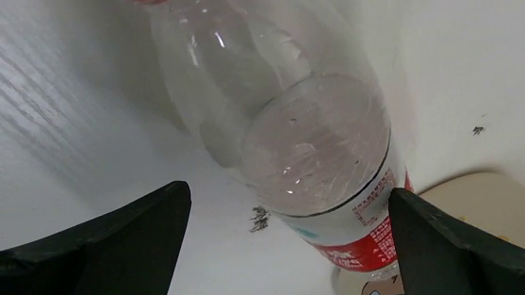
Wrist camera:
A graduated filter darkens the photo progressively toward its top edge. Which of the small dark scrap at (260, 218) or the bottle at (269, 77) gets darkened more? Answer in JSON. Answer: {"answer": "the bottle"}
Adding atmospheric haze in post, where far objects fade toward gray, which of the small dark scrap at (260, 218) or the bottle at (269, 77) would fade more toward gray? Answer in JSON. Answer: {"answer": "the small dark scrap"}
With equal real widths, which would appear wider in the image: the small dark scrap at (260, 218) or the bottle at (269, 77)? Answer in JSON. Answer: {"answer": "the bottle"}
